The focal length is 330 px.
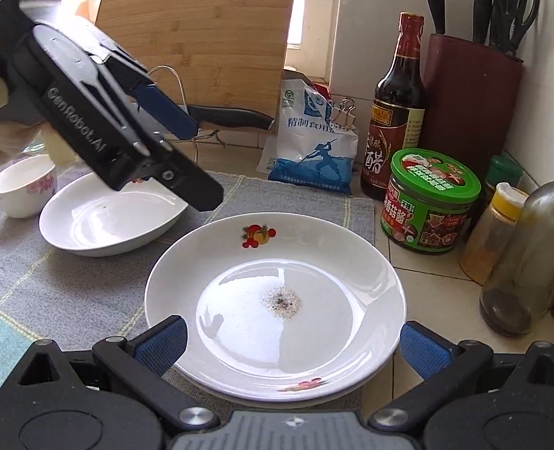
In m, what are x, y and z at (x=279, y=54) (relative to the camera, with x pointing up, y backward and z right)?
(0.247, -0.434, 0.002)

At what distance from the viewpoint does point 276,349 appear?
0.219 meters

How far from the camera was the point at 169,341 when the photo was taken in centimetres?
11.3

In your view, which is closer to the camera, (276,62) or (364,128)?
(276,62)

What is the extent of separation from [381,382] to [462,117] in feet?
1.060

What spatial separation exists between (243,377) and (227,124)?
35.9cm

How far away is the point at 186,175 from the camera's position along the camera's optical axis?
155 mm

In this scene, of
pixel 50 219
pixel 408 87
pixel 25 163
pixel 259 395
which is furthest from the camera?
pixel 25 163

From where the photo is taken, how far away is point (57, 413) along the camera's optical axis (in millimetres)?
47

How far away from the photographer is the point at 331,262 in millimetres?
284

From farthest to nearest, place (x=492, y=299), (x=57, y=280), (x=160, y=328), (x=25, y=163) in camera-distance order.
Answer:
1. (x=25, y=163)
2. (x=57, y=280)
3. (x=492, y=299)
4. (x=160, y=328)

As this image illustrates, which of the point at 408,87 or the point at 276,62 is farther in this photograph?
the point at 276,62

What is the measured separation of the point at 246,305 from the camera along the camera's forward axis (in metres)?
0.252

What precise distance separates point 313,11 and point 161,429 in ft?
2.040

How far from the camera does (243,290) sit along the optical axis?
0.265 metres

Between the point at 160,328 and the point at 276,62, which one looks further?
the point at 276,62

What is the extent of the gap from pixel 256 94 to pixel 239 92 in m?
0.026

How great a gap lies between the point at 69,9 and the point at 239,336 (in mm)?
736

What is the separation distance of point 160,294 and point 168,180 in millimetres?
107

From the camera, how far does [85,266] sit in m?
0.286

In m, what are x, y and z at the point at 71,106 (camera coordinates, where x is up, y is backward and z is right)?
(0.046, -0.102, -0.079)

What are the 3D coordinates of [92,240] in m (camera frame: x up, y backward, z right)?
(-0.014, -0.314, -0.197)

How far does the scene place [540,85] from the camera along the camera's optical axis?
0.856 feet
